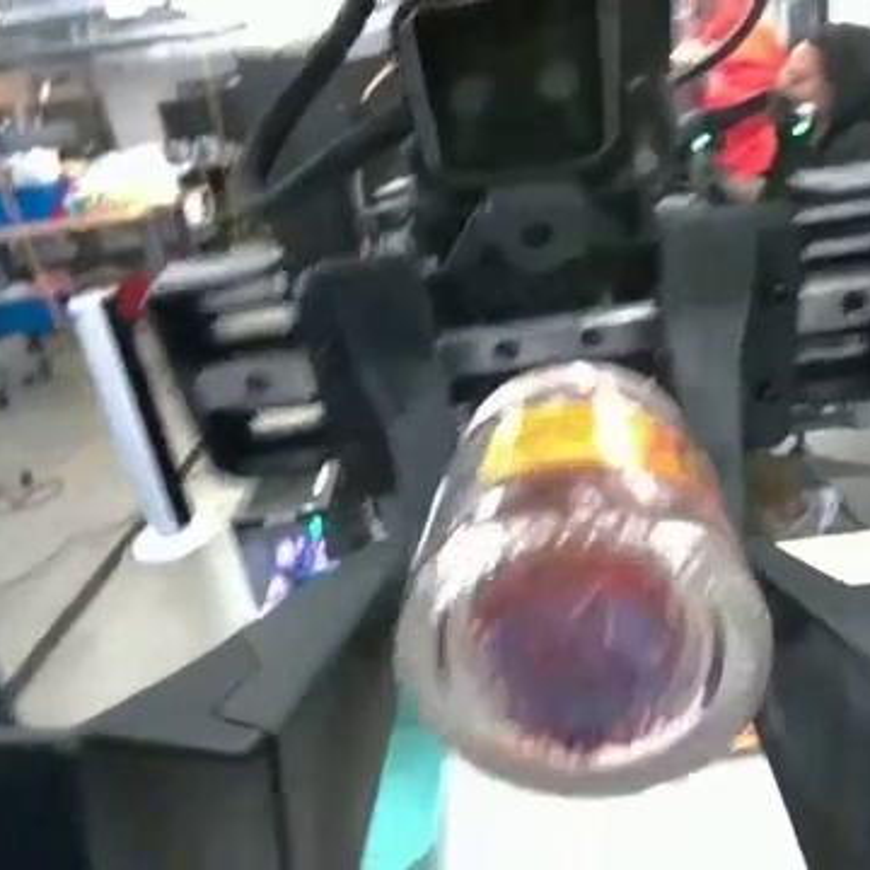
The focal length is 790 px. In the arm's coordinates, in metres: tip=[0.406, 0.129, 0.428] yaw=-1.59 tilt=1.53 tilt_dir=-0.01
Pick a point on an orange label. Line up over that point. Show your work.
Orange label: at (569, 433)
Spot straight below the gripper: (572, 578)
Gap right in the image ≈ 0.002 m
Gap up in the image ≈ -0.012 m, ignoring height (the point only appears above the landing spot because of the viewpoint)
Image right, in the arm's axes = (cos(yaw), sin(yaw)) = (cos(-1.59), sin(-1.59)) = (-0.019, -1.000)
Image up, in the arm's axes = (-sin(yaw), cos(yaw)) = (1.000, -0.019)
Move = gap right × image right + gap up × image up = 0.002 × (-0.019, -1.000) + (-0.012) × (1.000, -0.019) = (-0.012, -0.002) m
Goal = tip + move = (0.406, 0.129) + (-0.012, -0.002) = (0.394, 0.127) m
Distance to move = √((-0.012)² + (-0.002)²) = 0.012 m
Already lined up (within 0.02 m)? 0.012 < 0.02, so yes
